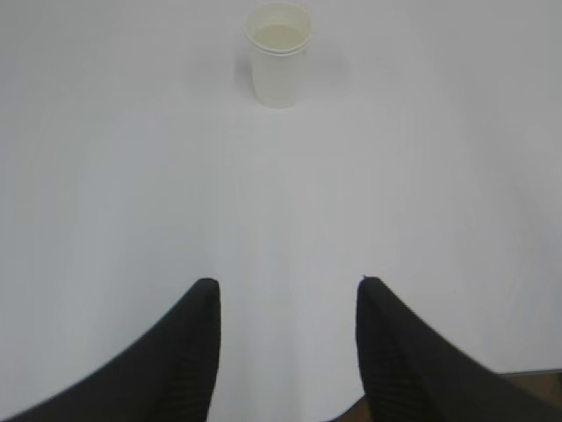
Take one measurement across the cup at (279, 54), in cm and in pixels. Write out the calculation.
Actual size ≈ 4.9 cm
Edge pixels: (250, 49), (302, 59)
Size in the image = √((302 - 250)² + (59 - 49)²) = 53 px
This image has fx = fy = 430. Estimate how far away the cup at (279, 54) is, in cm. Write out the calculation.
Depth = focal length × actual size / size in the image = 430 × 4.9 / 53 = 39.8 cm
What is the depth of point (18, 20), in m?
0.540
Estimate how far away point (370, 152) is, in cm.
44.3
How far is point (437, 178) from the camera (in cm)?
42.8
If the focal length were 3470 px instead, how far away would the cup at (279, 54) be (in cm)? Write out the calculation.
Depth = focal length × actual size / size in the image = 3470 × 4.9 / 53 = 320.8 cm
